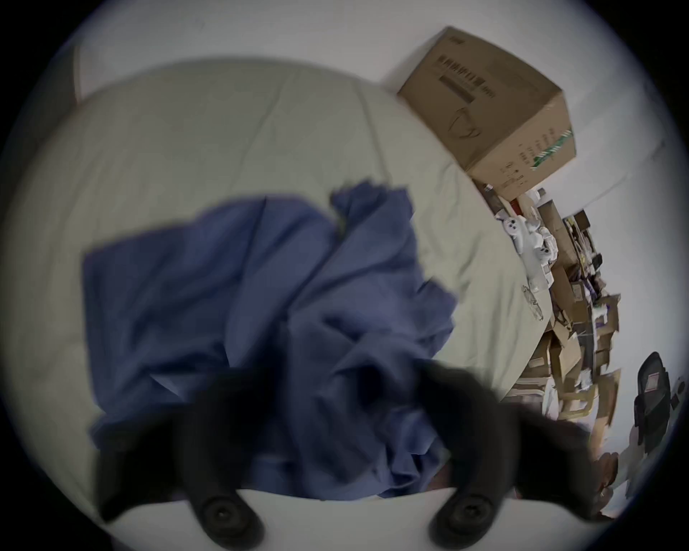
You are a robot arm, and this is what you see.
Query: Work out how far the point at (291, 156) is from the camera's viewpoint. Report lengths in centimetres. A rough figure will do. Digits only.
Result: 24
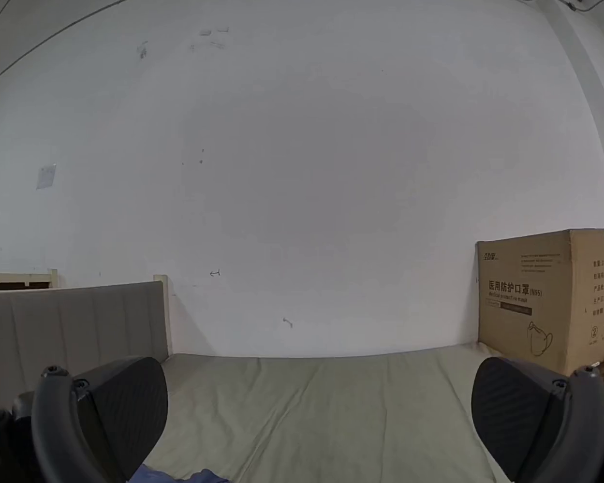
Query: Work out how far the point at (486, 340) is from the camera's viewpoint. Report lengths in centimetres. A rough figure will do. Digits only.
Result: 104
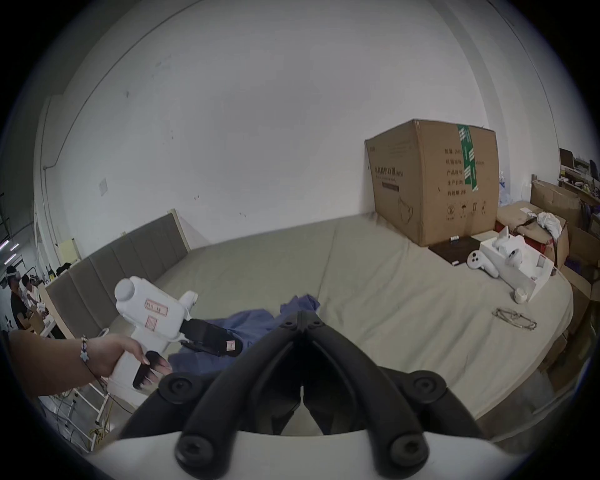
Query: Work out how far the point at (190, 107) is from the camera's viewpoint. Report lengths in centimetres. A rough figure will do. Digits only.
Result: 91
